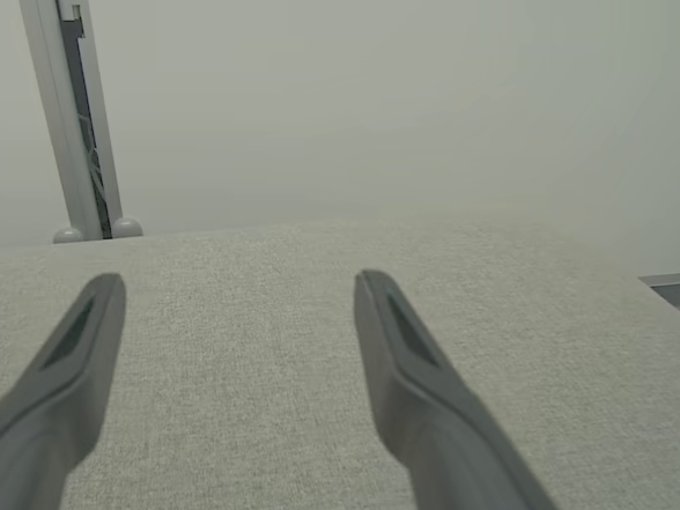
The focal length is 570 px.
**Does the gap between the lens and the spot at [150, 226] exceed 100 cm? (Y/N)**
N

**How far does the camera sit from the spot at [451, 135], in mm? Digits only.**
755

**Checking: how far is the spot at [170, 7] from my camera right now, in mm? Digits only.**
596

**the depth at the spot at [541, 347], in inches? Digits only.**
12.4

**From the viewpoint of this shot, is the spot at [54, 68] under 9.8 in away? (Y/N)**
N

